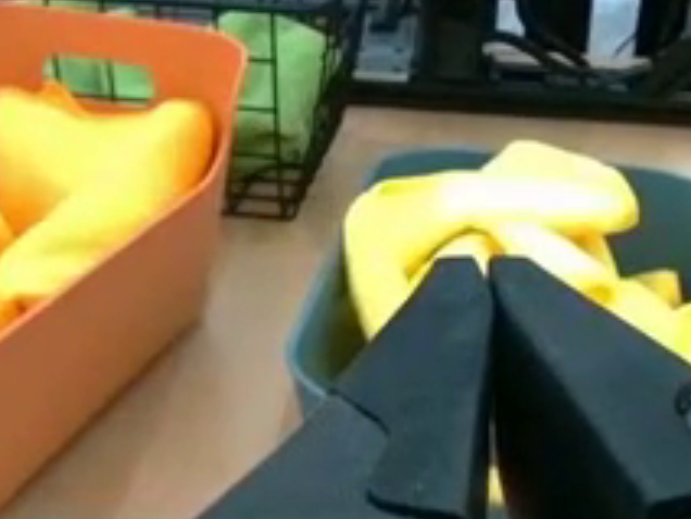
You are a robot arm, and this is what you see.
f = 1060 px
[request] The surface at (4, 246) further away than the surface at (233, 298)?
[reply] No.
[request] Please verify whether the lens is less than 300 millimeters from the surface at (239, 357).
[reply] No.
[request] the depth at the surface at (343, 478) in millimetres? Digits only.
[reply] 66
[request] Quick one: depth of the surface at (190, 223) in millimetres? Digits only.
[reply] 443
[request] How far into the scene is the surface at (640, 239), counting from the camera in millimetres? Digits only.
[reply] 462
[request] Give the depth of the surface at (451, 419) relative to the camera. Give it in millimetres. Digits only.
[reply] 74
